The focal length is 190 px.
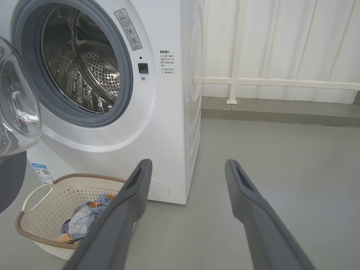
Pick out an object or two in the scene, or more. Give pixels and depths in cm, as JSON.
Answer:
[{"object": "basket", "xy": [51, 210], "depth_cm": 54.6}, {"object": "white railing", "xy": [298, 84], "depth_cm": 108.4}]

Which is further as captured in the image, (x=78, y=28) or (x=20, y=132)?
(x=78, y=28)

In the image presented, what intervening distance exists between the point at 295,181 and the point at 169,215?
0.488 m

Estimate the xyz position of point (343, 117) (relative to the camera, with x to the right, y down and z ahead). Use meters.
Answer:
(0.924, -0.099, 1.019)

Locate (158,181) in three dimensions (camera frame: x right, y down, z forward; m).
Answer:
(-0.064, 0.139, 0.562)

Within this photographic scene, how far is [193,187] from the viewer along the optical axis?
69.1 cm

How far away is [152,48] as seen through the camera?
37.3cm

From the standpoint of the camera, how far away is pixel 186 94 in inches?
17.28

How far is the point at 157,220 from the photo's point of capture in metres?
0.583

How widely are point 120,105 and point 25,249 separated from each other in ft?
1.637

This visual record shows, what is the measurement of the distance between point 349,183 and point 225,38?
92.7 cm

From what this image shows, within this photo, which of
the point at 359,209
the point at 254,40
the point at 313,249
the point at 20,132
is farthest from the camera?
the point at 254,40

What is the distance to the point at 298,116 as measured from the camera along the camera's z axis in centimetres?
108.6

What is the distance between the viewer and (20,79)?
1.122ft

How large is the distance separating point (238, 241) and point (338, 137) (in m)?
0.844

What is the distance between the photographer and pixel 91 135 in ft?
1.803

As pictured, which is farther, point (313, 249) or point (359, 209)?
point (359, 209)

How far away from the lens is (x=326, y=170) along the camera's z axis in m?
0.741
